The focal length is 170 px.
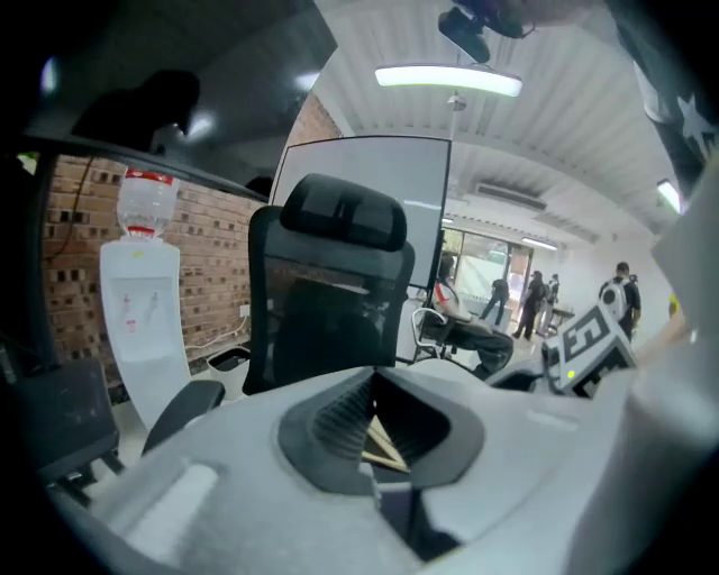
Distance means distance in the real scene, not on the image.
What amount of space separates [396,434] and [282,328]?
0.38 meters

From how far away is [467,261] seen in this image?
440.1 centimetres

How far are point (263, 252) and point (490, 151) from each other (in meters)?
2.67

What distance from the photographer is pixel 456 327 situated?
3.812ft

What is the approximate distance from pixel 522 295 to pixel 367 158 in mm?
5557

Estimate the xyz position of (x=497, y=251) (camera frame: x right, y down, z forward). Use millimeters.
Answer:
(3812, -992, 4151)

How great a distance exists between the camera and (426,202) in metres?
0.77

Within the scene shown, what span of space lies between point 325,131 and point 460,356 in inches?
99.36

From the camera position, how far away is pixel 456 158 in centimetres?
198.0

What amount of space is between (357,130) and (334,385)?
110.52 inches

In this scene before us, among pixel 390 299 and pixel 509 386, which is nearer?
pixel 509 386

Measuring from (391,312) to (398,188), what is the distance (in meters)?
0.66

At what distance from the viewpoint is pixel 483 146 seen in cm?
143.9

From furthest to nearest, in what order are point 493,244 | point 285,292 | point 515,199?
point 493,244
point 515,199
point 285,292

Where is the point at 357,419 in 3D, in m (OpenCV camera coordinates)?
(-0.005, 0.076, 0.081)

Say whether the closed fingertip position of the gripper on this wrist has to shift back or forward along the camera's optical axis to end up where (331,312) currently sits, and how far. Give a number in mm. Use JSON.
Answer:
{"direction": "forward", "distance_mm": 326}

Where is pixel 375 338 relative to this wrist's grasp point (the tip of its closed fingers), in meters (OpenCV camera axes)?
(0.021, 0.105, 0.374)

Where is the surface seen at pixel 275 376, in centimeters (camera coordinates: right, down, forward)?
(-23.6, 24.1, 38.0)

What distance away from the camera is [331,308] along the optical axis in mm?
436

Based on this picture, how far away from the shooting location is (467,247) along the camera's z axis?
438.0 cm

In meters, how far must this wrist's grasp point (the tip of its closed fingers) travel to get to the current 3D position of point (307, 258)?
0.36

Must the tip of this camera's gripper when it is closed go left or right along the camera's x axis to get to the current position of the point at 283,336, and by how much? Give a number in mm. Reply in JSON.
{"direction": "left", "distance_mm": 212}

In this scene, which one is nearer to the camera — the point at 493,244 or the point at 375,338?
the point at 375,338

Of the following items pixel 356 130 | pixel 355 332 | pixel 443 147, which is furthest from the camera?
pixel 356 130

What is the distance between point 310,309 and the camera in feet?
1.36

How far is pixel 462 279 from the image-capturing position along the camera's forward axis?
443.9cm

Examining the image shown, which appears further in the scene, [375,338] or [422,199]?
[422,199]
